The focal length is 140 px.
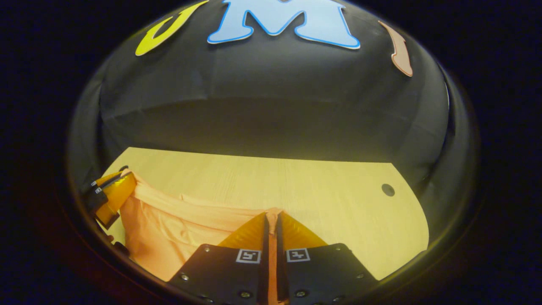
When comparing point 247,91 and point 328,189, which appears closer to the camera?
point 247,91

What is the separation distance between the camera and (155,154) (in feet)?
1.07

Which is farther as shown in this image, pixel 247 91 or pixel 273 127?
pixel 273 127

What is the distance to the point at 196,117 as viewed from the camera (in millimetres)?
288

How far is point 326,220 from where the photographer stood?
8.43 inches

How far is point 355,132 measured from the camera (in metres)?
0.31

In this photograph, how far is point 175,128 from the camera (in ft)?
1.00

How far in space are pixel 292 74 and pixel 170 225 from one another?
400 millimetres

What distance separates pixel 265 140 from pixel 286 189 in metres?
0.14

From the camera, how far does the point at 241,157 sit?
357 mm

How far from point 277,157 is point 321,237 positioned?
0.813 ft

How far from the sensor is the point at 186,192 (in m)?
0.24

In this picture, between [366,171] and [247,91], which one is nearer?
[247,91]

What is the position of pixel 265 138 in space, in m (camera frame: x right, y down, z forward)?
(-0.014, -0.048, 0.325)

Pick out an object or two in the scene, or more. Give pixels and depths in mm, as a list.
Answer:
- table (296, 182): 298 mm

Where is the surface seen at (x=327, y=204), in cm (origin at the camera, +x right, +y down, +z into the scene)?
(11.5, 11.4, 24.7)

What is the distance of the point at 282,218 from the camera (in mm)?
118

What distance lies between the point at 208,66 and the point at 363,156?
0.52 m
